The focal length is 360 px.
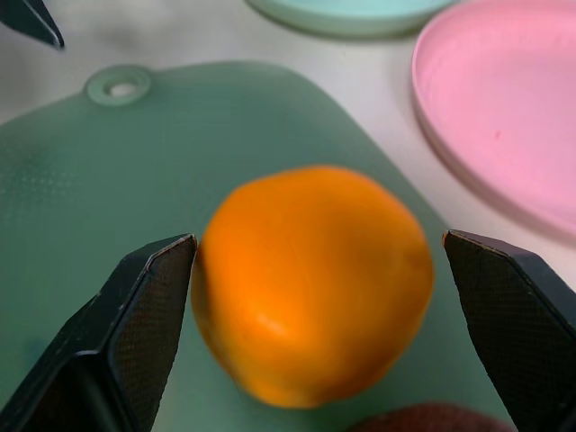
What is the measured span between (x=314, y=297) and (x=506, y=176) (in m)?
0.149

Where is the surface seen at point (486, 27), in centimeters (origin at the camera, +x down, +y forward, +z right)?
(-12.6, 23.4, 13.5)

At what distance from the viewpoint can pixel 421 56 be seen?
0.215m

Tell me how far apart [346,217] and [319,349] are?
0.032 m

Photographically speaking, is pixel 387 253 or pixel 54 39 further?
pixel 54 39

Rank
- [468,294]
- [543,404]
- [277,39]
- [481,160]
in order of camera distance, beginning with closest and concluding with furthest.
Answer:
[543,404] → [468,294] → [481,160] → [277,39]

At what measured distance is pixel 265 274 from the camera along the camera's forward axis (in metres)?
0.081

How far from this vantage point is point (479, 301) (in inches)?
3.19

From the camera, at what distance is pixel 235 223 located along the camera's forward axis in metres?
0.091

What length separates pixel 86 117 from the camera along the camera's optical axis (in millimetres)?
189

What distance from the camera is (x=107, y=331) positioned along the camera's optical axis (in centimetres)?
5.8

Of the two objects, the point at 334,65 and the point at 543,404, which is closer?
the point at 543,404

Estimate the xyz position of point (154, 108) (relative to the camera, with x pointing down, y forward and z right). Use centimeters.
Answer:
(-5.9, 19.5, -7.1)

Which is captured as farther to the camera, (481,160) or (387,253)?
(481,160)

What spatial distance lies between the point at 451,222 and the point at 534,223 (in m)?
0.040

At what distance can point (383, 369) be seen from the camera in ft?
0.279

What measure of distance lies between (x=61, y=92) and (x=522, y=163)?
256 millimetres

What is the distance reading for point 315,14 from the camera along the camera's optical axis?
23.1cm

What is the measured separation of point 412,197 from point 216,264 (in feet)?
0.387

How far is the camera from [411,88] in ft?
0.700

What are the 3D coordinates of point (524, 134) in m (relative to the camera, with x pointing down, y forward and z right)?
(-0.045, 0.193, 0.133)

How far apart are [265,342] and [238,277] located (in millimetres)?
16

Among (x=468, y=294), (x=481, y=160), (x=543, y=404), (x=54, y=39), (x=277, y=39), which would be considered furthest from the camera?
(x=277, y=39)
